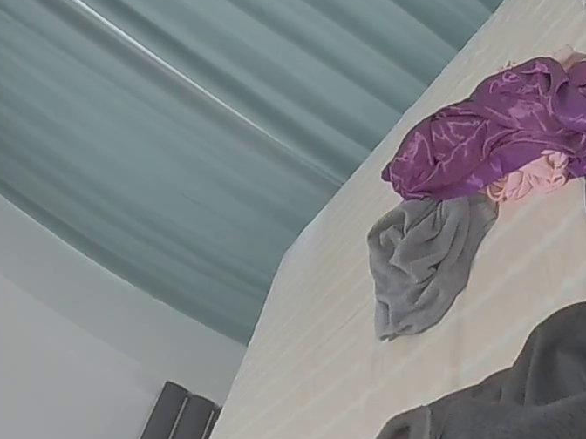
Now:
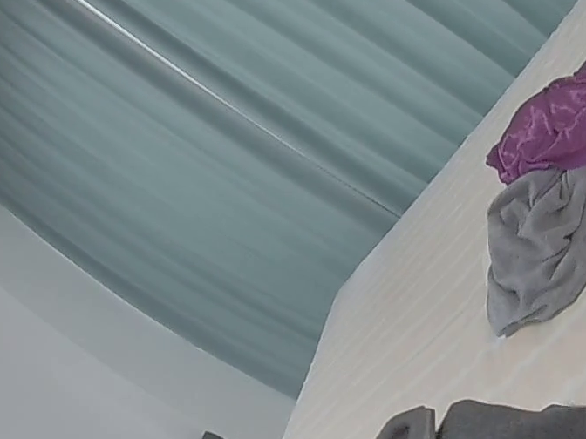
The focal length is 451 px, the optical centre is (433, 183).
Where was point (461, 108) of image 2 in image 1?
[406, 77]
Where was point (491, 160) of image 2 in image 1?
[385, 176]
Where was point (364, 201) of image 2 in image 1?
[310, 167]
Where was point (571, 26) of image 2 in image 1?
[502, 18]
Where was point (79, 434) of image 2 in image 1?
[47, 387]
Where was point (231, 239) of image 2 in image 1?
[185, 198]
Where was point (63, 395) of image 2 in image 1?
[30, 350]
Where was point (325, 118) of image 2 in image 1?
[273, 85]
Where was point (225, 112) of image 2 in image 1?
[175, 77]
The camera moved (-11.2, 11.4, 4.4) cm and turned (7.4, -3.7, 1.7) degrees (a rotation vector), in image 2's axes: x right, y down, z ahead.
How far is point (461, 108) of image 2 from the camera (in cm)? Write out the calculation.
In image 1: (406, 77)
Lens distortion: small
Corrected for the turn = (406, 77) rotated by (-7.4, 3.7, -1.7) degrees = (433, 138)
Parallax in y = 138 - 108 = 30 px
Pixels from centre = 138 - 183 = -45 px
Depth = (focal length * move down - pixels from centre * move ahead) / parallax = (451 * 11.4 - (-45) * 4.4) / 30 = (5141.4 - (-198)) / 30 = 5339.4 / 30 = 178.0 cm
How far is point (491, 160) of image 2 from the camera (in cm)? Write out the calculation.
In image 1: (385, 176)
Lens distortion: small
Corrected for the turn = (385, 176) rotated by (-7.4, 3.7, -1.7) degrees = (415, 235)
Parallax in x = 415 - 491 = -76 px
Pixels from centre = 415 - 433 = -18 px
Depth = (focal length * move right - pixels from centre * move ahead) / parallax = (451 * (-11.2) - (-18) * 4.4) / (-76) = (-5051.2 - (-79.2)) / (-76) = -4972 / (-76) = 65.4 cm
